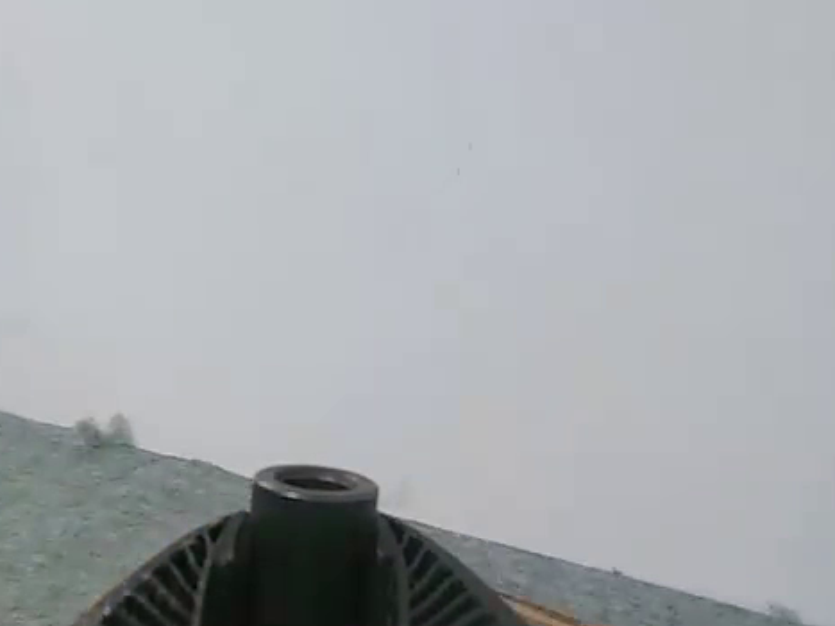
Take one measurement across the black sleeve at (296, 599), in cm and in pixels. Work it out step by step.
True size ≈ 1.9 cm
Edges: (247, 595), (372, 607)
Size in pixels = √((372 − 247)² + (607 − 595)²) = 126 px
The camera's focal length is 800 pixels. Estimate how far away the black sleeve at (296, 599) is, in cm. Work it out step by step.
Depth = focal length × true size ÷ size in pixels = 800 × 1.9 ÷ 126 = 12.1 cm
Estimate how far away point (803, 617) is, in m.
0.346
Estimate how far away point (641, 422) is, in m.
0.357
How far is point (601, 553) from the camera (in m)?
0.377
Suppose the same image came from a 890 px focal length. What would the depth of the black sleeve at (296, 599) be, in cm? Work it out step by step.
Depth = focal length × true size ÷ size in pixels = 890 × 1.9 ÷ 126 = 13.4 cm
